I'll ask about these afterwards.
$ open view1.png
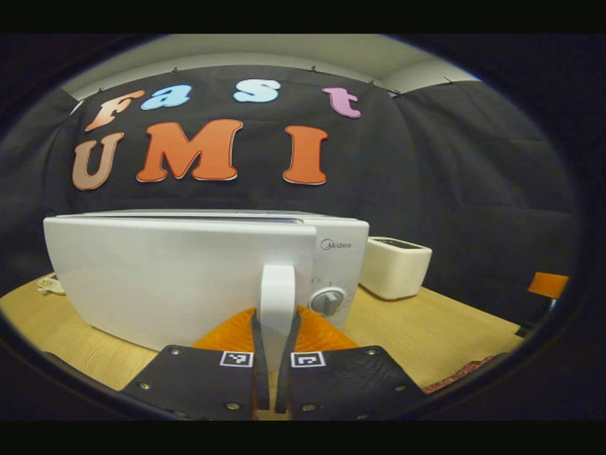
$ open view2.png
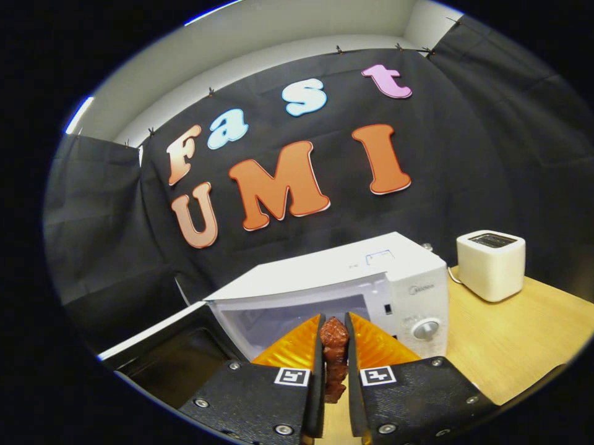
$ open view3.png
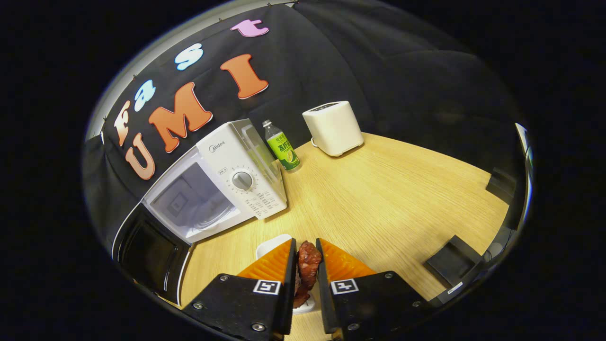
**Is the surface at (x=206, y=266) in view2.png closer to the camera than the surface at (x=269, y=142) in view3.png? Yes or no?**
No

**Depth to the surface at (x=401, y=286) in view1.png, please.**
Roughly 13.6 inches

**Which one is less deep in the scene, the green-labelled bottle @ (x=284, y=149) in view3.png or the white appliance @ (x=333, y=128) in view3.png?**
The white appliance

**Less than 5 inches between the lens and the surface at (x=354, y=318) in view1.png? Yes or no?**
No

